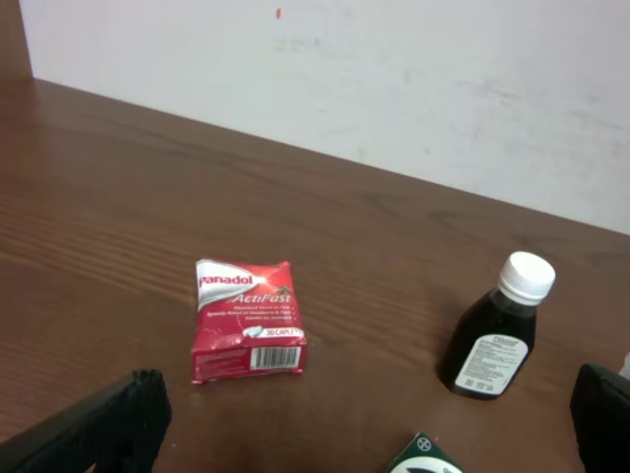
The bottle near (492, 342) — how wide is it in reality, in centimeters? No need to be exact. roughly 5 cm
